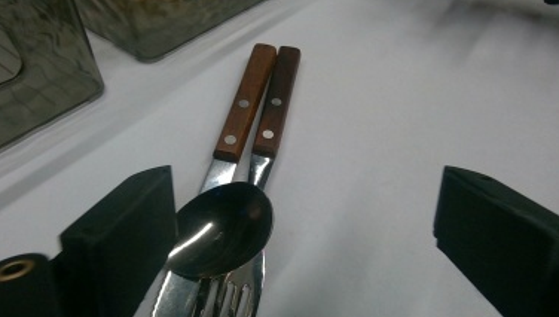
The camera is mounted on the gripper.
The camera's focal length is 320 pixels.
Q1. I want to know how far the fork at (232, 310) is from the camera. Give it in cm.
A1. 12.0 cm.

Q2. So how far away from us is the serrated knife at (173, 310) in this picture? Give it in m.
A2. 0.117 m.

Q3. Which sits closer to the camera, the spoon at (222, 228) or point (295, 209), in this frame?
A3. The spoon at (222, 228).

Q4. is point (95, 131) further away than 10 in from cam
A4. No.

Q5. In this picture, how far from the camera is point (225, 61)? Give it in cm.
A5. 22.5 cm.

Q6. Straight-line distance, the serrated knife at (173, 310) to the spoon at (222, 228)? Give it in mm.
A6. 34 mm.

